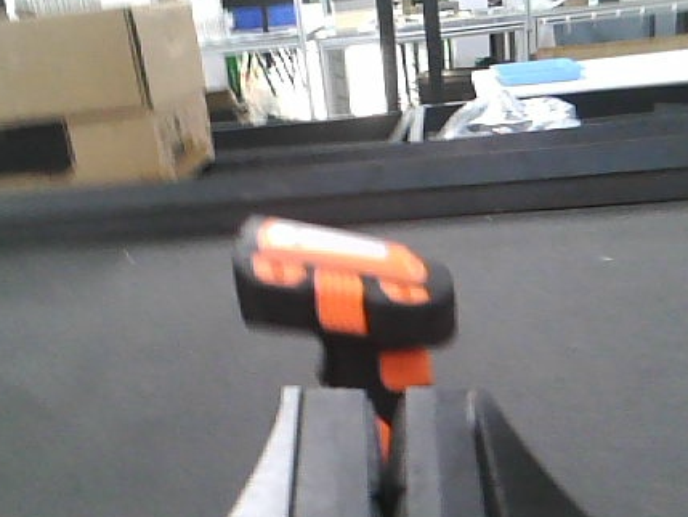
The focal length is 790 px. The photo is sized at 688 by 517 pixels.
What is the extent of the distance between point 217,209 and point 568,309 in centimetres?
50.1

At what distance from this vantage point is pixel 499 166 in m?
0.951

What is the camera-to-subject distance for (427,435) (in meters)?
0.106

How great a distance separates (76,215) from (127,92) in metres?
0.175

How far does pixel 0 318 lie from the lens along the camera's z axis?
83.7cm

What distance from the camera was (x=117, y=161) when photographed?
1054mm

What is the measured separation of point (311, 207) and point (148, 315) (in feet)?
0.921

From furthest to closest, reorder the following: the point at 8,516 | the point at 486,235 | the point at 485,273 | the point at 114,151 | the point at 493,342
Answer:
the point at 114,151 > the point at 486,235 > the point at 485,273 > the point at 493,342 > the point at 8,516

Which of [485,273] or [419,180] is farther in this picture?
[419,180]

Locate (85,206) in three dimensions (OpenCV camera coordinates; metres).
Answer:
(-0.331, -0.067, 1.044)

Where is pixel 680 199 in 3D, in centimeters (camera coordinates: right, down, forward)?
(40.2, -7.0, 93.2)

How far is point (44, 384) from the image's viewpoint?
0.683 m

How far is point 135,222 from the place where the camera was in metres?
1.043

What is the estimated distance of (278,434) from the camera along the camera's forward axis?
0.352 feet

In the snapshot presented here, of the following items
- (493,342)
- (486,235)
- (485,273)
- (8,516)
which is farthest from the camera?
(486,235)

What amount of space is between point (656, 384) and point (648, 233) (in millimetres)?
324

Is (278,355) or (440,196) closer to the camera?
(278,355)

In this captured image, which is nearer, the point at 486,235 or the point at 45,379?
the point at 45,379

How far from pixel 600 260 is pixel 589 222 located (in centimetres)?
12.3

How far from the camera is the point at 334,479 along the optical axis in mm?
97

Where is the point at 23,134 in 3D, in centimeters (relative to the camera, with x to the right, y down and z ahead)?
(-41.2, -16.1, 104.9)

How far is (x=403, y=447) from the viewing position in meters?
0.104

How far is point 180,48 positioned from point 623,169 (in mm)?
648
